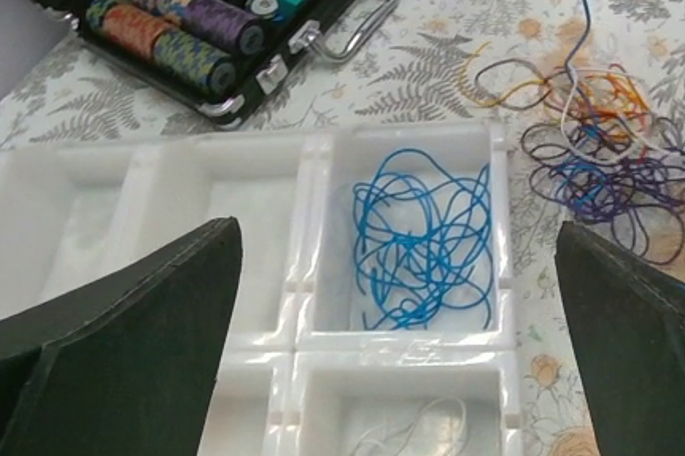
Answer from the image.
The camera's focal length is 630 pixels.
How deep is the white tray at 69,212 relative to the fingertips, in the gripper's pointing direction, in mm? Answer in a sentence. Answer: In the pointing direction, the distance still to close between the jaws and the white tray at 69,212 is 205 millimetres.
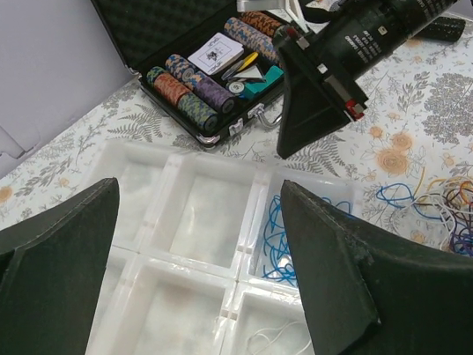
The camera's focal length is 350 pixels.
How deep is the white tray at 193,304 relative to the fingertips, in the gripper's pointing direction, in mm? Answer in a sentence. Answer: In the pointing direction, the distance still to close between the jaws and the white tray at 193,304 is 45 millimetres.
